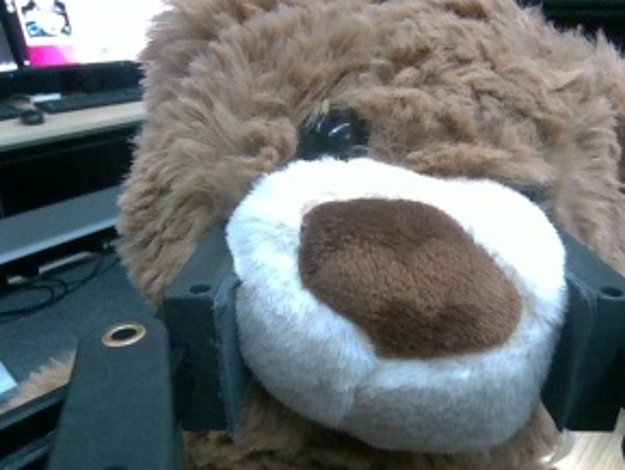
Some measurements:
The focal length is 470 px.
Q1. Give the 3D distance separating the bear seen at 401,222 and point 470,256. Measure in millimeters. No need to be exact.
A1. 13 mm

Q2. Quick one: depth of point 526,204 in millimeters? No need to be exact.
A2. 86 mm

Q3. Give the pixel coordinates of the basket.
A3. basket not found

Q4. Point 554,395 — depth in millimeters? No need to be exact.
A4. 80 mm

